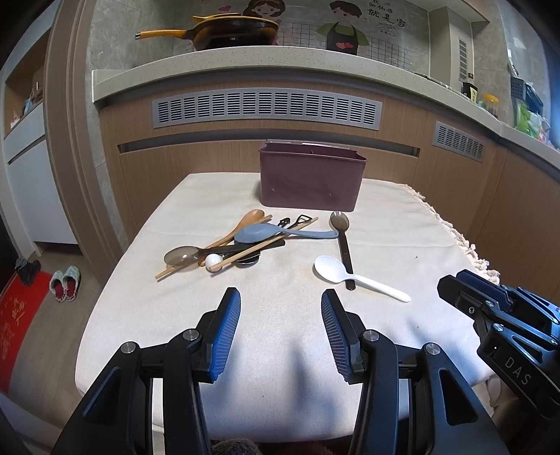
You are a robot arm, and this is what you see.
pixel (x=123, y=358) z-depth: 5.3 cm
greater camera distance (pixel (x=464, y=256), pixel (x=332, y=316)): pixel (x=464, y=256)
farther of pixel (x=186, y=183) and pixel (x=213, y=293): pixel (x=186, y=183)
